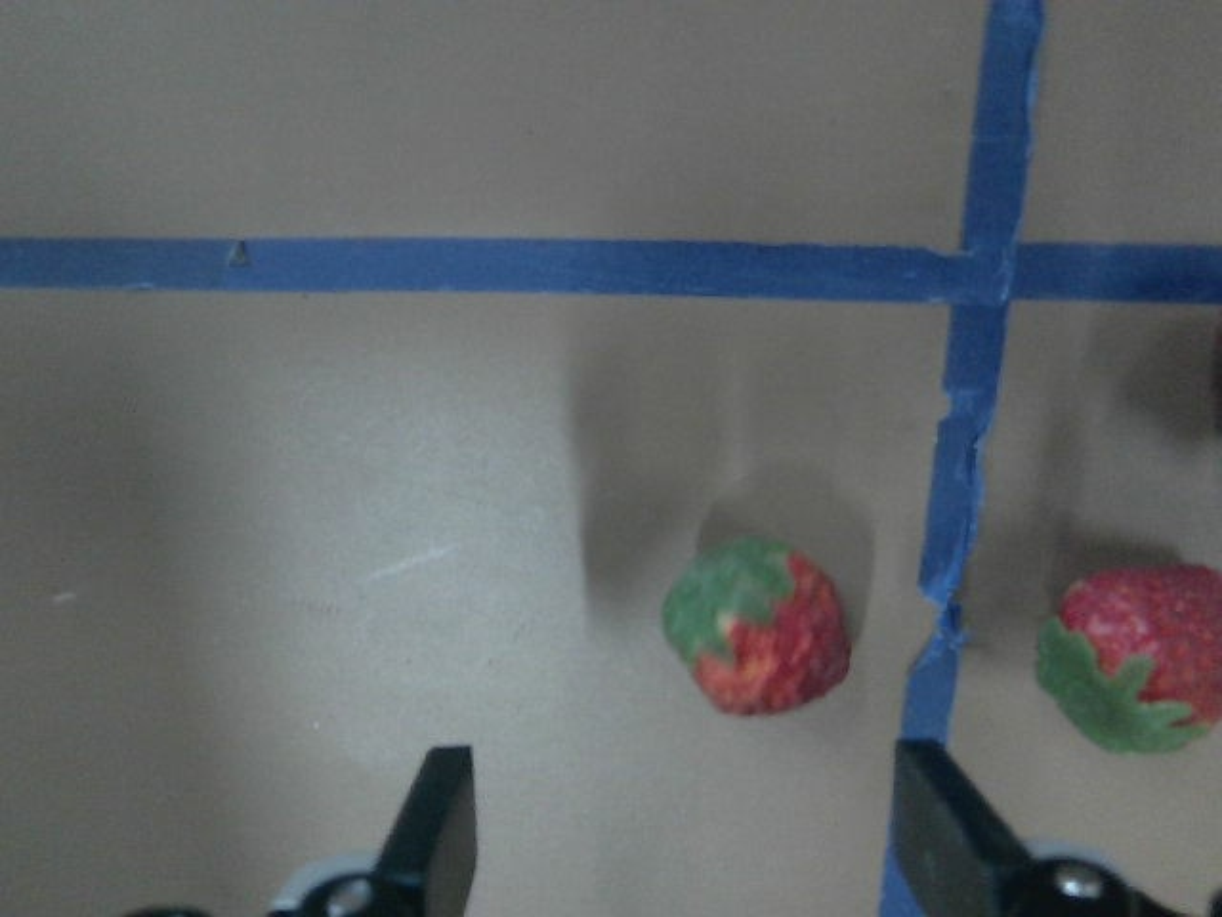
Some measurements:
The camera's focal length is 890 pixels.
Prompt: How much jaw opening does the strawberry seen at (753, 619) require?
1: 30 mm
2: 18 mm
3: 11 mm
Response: 1

